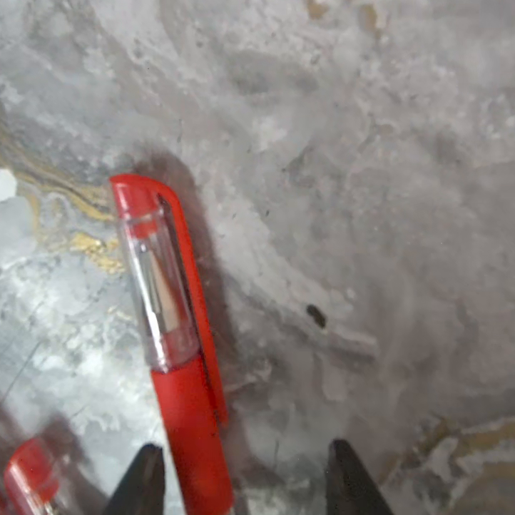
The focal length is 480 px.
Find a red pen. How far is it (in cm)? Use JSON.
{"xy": [173, 316], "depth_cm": 9.5}
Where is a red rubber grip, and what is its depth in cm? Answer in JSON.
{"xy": [183, 387], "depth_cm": 9.4}
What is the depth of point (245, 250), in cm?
9.7
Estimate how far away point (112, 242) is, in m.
0.102
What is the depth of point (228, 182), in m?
0.097
